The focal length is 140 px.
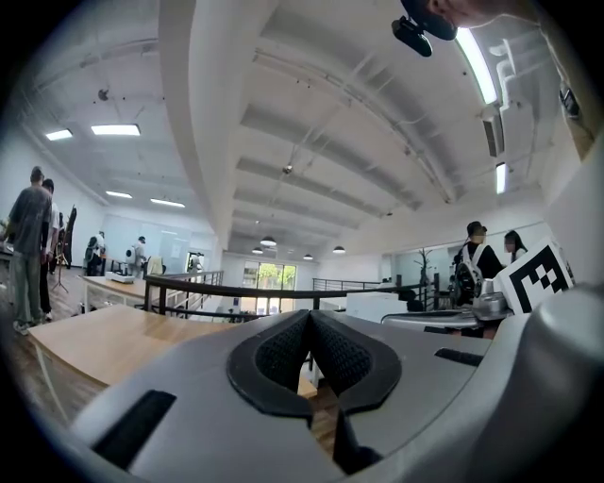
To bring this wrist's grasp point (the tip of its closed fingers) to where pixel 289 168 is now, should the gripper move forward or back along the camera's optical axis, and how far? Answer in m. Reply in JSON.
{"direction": "forward", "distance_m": 2.122}

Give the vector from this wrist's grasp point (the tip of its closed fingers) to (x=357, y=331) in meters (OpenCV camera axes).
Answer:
(0.022, 0.000, -0.038)

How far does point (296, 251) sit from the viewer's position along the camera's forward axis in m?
7.714

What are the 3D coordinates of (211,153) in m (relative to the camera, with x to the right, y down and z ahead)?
(-1.175, -1.089, 1.444)

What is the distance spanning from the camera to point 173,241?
13.828 feet

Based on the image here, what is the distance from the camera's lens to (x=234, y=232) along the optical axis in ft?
21.892

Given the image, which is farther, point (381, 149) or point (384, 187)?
point (384, 187)

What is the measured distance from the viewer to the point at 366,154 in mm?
2644

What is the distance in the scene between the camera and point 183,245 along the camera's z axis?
4.399 meters

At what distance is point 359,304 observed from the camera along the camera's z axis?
1.186 m

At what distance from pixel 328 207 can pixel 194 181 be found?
173.96 inches

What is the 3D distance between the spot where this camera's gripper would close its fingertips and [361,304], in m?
1.273

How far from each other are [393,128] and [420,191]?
2.679 meters

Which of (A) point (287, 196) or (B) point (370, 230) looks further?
(B) point (370, 230)

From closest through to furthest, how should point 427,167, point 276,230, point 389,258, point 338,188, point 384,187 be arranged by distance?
point 427,167 → point 384,187 → point 338,188 → point 389,258 → point 276,230

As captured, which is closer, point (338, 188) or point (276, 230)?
point (338, 188)

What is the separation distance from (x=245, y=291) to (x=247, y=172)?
3.254 m

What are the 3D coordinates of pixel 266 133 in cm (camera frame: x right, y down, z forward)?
(-69.7, -190.6, 216.6)

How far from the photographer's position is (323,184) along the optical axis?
4.053m

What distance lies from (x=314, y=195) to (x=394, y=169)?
2475 millimetres

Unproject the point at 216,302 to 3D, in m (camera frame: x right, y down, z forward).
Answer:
(-2.886, 2.027, 3.993)

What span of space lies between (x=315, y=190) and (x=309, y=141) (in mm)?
1738

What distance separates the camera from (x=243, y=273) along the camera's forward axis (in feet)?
21.321

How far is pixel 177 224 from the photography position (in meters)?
4.380

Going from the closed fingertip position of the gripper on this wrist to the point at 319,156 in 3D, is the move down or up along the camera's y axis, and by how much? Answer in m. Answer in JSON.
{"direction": "up", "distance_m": 1.788}

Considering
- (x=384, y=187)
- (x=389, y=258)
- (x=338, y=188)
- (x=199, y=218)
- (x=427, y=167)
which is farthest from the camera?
(x=389, y=258)

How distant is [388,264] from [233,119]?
6830mm
